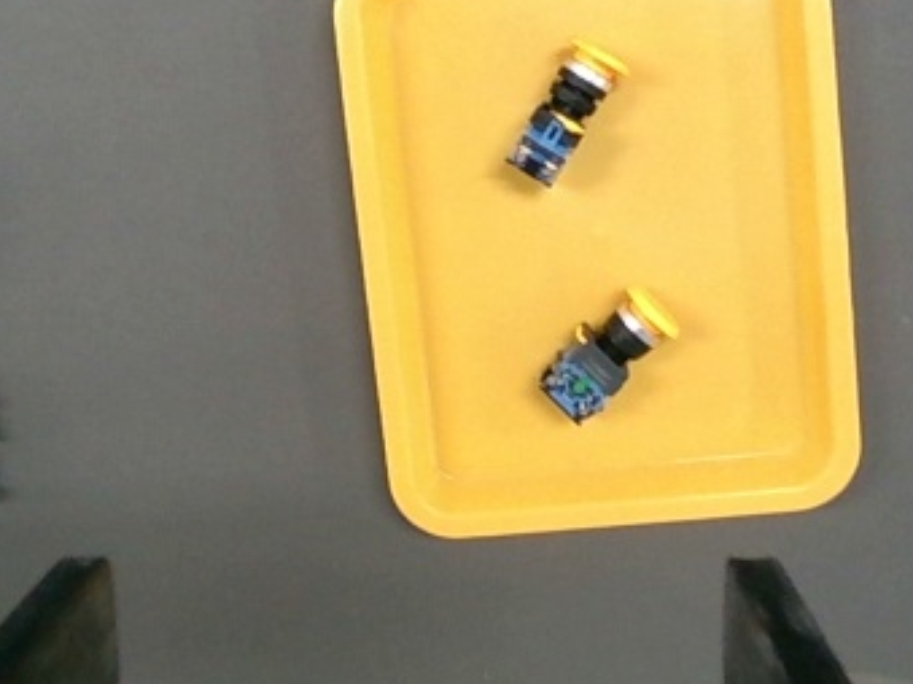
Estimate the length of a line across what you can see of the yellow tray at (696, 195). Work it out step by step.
Actual span ≈ 26.3 cm
Edge pixels: (363, 243), (843, 202)
Span in pixels = √((843 − 363)² + (243 − 202)²) = 482 px
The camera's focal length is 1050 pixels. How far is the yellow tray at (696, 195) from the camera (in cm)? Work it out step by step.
Distance = focal length × actual span ÷ span in pixels = 1050 × 26.3 ÷ 482 = 57.3 cm
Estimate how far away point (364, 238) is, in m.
0.581
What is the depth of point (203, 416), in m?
0.631
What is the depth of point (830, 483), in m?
0.579
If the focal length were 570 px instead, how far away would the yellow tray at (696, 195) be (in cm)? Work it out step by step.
Distance = focal length × actual span ÷ span in pixels = 570 × 26.3 ÷ 482 = 31.1 cm
